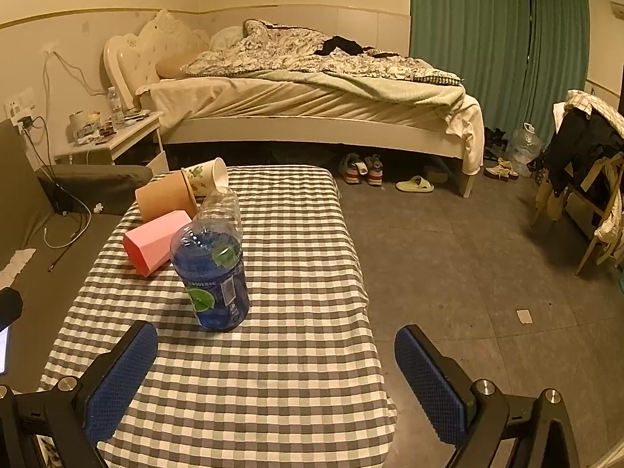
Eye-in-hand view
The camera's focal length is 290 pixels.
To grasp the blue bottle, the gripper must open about 6.2 centimetres.
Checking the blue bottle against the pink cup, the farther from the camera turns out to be the pink cup.
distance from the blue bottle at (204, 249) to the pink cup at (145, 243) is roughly 13.2 centimetres
